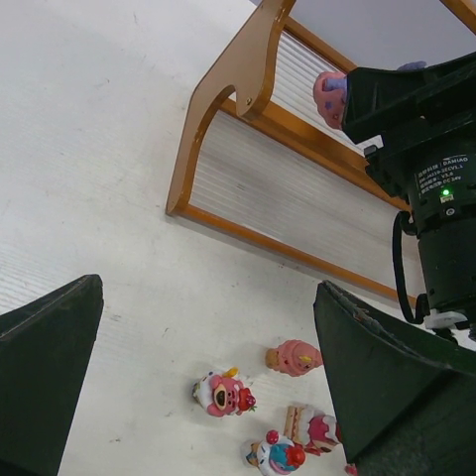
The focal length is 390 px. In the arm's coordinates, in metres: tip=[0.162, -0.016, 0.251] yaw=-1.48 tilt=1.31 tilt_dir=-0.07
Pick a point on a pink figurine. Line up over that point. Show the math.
Pink figurine: at (296, 357)
Where the gripper would land: (74, 348)
Error right in the picture: about 0.204 m
Error up in the picture: about 0.001 m
Picture right, in the arm's axes = (cos(yaw), sin(yaw)) = (cos(-1.48), sin(-1.48)) = (0.091, -0.996)
Picture up, in the arm's axes = (-sin(yaw), cos(yaw)) = (0.996, 0.091)
Move = error right * picture right + error up * picture up = 0.204 * (0.091, -0.996) + 0.001 * (0.996, 0.091) = (0.020, -0.203) m
Target = tip + move = (0.162, -0.016) + (0.020, -0.203) = (0.182, -0.219) m
Distance to move = sqrt(0.020^2 + (-0.203)^2) = 0.204 m
Lined up before the move (within 0.02 m)? 0.204 >= 0.02, so no
